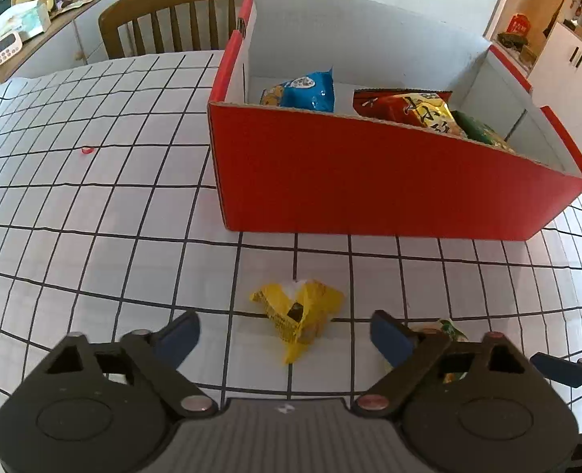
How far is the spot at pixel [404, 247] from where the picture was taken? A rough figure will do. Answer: The distance between the camera and the spot at pixel [404, 247] comes out to 9 inches.
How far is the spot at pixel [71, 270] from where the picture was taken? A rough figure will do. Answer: The distance between the camera and the spot at pixel [71, 270] comes out to 7 inches.
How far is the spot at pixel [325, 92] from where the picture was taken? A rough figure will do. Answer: The distance between the camera and the spot at pixel [325, 92] comes out to 9 inches.
